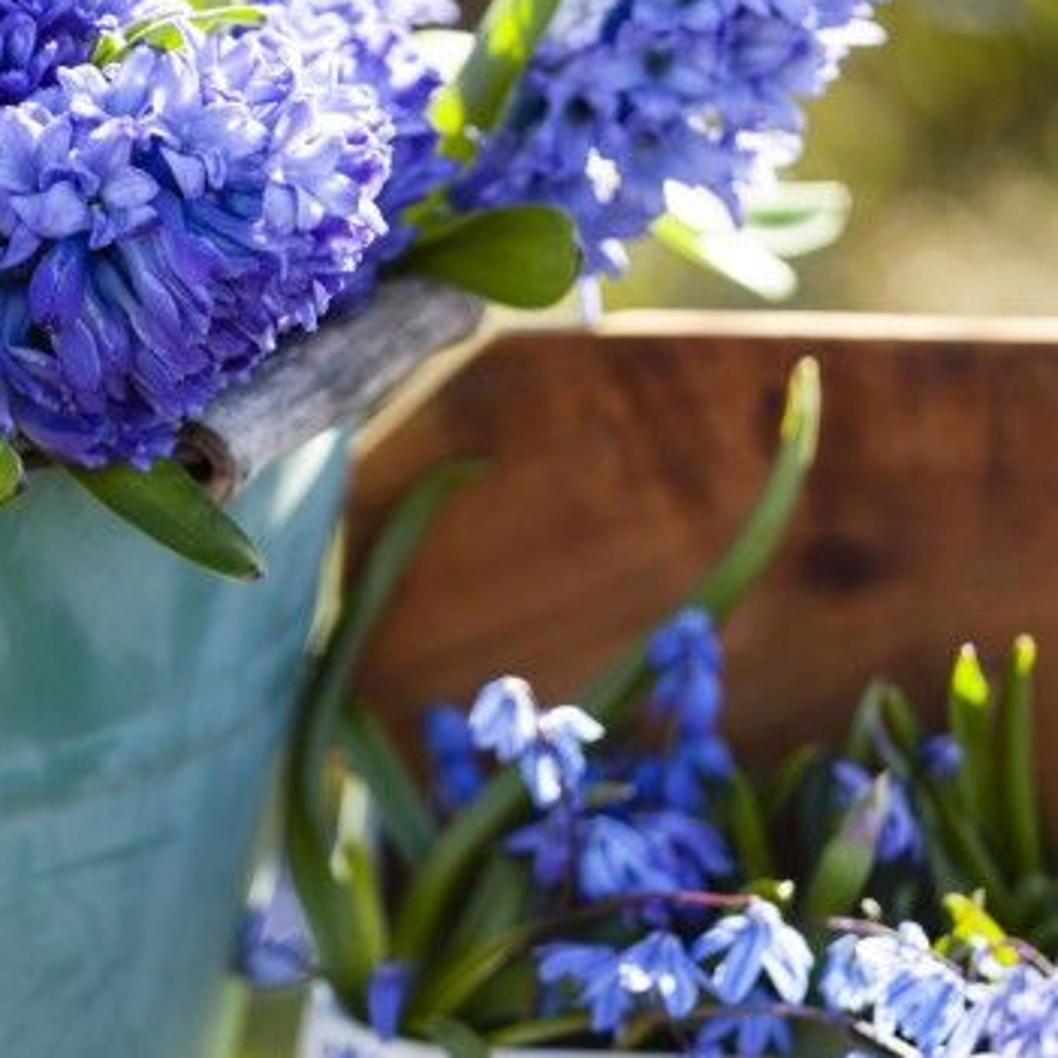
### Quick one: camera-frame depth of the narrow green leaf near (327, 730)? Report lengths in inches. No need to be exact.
Approximately 37 inches.

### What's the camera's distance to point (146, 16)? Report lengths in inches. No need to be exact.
Approximately 31 inches.

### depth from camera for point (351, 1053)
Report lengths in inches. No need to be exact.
Approximately 35 inches.

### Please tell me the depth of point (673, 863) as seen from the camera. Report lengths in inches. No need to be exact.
Approximately 35 inches.

